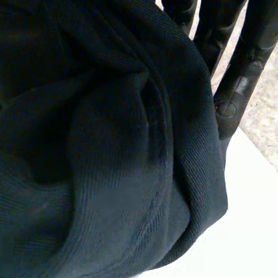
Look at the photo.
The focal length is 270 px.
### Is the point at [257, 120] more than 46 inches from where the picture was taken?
nope

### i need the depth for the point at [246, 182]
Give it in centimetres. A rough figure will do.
36

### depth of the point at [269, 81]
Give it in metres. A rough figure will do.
0.61

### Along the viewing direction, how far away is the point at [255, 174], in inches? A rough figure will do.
17

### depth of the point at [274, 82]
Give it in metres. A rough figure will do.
0.60

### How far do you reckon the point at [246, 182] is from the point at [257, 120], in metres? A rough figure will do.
0.31

